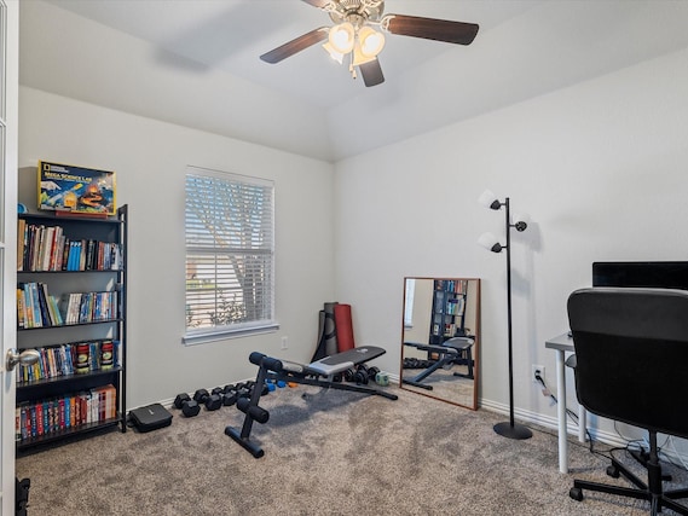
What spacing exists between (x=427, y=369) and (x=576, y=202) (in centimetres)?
183

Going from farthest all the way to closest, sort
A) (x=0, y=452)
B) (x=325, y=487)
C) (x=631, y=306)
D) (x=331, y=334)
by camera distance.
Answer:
(x=331, y=334) > (x=325, y=487) > (x=631, y=306) > (x=0, y=452)

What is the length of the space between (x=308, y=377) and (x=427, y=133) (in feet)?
7.93

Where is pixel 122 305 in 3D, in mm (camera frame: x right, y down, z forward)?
(-1555, 332, 2613)

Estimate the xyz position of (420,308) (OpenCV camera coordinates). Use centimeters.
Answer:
(72, 48, 344)

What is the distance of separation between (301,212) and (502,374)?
253 centimetres

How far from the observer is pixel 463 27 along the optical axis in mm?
1683

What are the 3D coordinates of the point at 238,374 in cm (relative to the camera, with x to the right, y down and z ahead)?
(-101, 111, 355)

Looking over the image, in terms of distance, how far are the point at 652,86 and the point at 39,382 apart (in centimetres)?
419

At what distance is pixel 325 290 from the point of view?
4264 mm

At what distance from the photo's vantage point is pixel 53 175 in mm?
2402

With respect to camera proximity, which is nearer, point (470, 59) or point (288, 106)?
point (470, 59)

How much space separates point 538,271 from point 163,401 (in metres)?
3.14

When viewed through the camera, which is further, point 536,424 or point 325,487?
point 536,424

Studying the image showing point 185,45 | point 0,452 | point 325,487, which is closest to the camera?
point 0,452

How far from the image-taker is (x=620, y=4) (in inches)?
81.5

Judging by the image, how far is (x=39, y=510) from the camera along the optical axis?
1.77 metres

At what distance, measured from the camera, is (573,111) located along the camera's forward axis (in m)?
2.54

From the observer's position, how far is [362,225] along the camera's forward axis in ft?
13.2

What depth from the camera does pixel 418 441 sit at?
2406mm

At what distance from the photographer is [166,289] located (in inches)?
123

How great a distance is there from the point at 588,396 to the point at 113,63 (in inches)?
138
